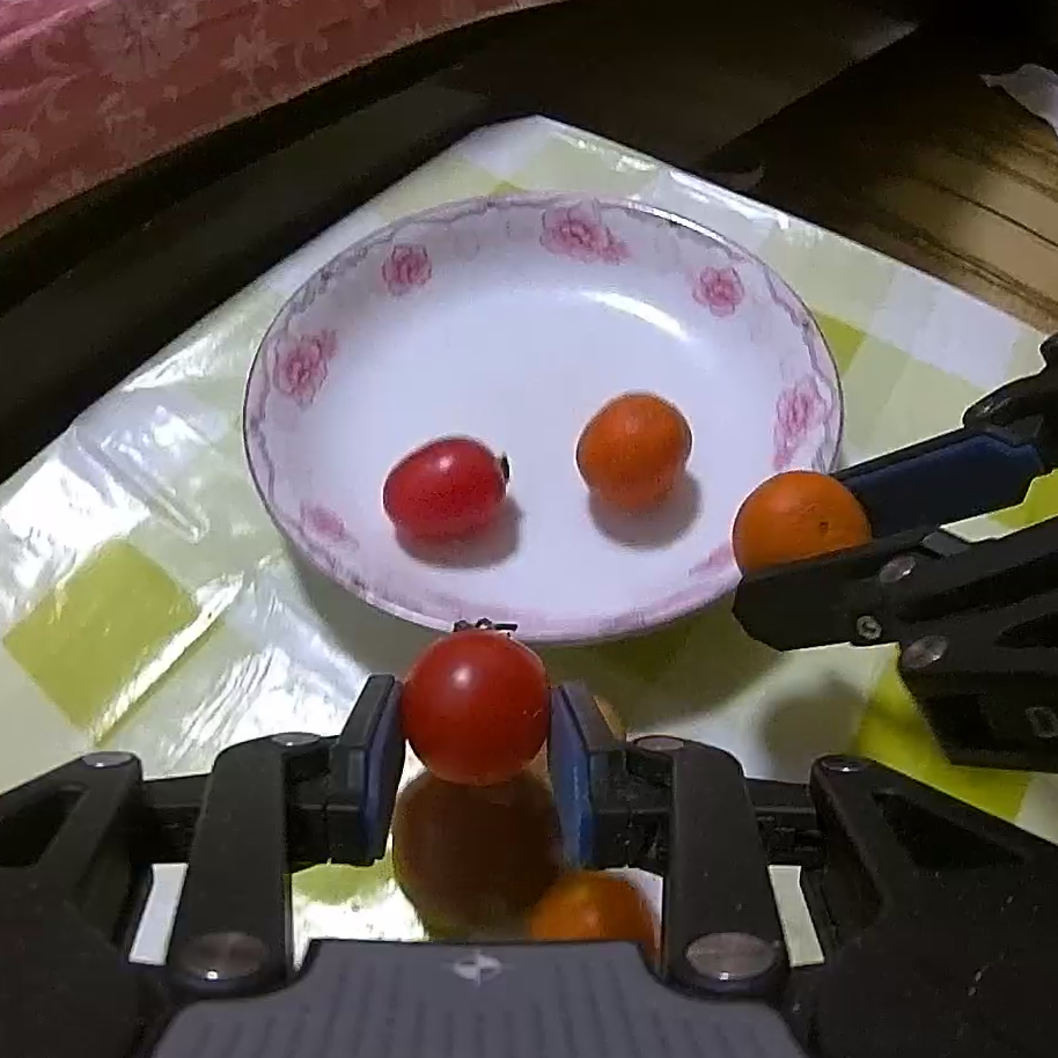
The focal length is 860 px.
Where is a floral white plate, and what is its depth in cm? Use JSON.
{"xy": [498, 320], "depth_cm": 30.6}
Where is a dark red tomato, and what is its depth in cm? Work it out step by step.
Pixel: (471, 700)
Edges: (474, 631), (474, 785)
Apparent size = 785 - 631 = 154 px
Real size ≈ 2.8 cm
Depth = focal length * real size / apparent size = 860 * 2.8 / 154 = 15.6 cm
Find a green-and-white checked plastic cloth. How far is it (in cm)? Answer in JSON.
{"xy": [124, 596], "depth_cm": 25.5}
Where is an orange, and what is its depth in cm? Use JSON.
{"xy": [800, 513], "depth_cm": 16.6}
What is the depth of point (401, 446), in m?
0.276
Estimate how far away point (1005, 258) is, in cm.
75.7
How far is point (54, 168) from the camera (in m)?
0.264
